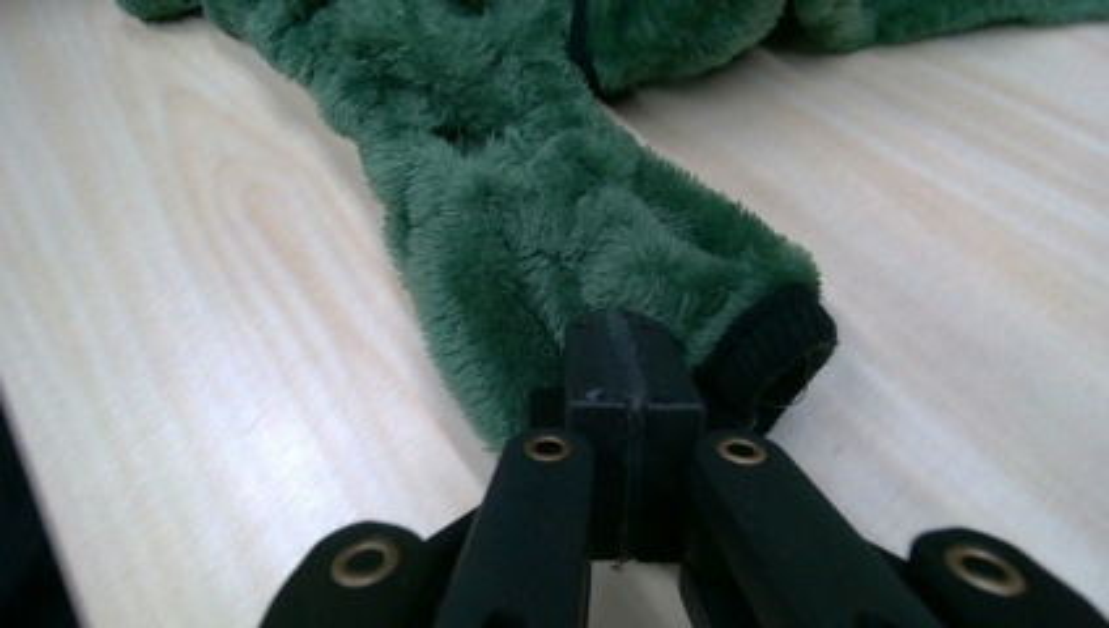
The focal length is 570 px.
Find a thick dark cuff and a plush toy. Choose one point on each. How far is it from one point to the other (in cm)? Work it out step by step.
Thick dark cuff: pixel (775, 346), depth ≈ 8.3 cm
Plush toy: pixel (547, 226), depth ≈ 10.0 cm
Gap across the image ≈ 3.9 cm
Depth gap = 10.0 - 8.3 = 1.7 cm
Straight-line distance = sqrt(gap across the image^2 + depth gap^2) = sqrt(3.9^2 + 1.7^2) = 4.3 cm
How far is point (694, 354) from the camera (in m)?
0.09
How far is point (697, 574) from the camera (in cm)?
7.2
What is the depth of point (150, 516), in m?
0.12
